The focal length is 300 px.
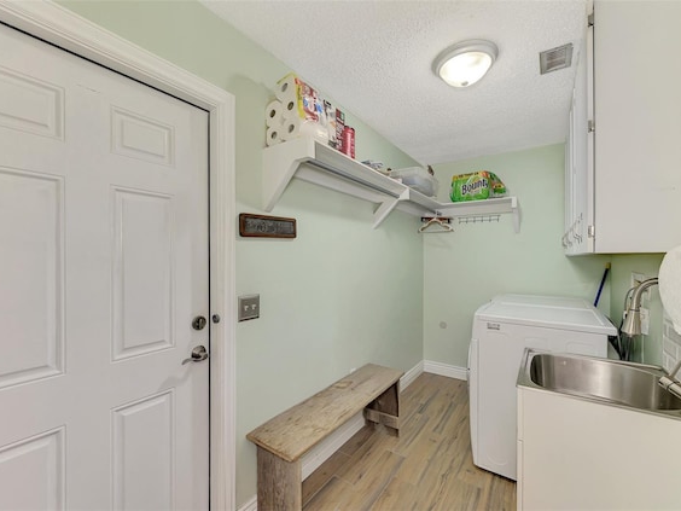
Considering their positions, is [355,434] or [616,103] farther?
[355,434]

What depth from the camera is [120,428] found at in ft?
3.67

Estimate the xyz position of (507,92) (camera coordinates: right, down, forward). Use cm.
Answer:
(109, -107, 201)

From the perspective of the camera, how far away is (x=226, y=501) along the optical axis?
138 cm

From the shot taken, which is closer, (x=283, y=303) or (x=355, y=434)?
(x=283, y=303)

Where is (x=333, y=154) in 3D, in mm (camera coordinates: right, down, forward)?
(-38, -521, 1555)

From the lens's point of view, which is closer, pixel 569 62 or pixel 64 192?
pixel 64 192

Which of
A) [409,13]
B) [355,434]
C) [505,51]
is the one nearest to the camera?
[409,13]

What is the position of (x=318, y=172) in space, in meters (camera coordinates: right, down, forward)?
(-0.14, -0.49, 1.77)

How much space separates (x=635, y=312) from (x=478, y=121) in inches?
75.5

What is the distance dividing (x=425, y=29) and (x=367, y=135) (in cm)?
106

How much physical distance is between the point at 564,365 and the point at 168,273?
184 cm

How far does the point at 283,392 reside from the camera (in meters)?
1.70

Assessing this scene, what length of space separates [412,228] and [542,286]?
1371 mm

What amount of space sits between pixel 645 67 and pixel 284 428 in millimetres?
2024

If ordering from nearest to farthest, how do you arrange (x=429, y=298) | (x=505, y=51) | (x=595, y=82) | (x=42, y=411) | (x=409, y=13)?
(x=42, y=411) < (x=595, y=82) < (x=409, y=13) < (x=505, y=51) < (x=429, y=298)

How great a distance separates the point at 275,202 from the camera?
159 cm

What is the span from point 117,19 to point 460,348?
3.64m

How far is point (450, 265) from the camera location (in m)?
3.47

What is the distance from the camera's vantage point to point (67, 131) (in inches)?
38.5

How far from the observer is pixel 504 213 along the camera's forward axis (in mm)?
3161

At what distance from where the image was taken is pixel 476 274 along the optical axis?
131 inches

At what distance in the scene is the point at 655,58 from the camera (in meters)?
0.97
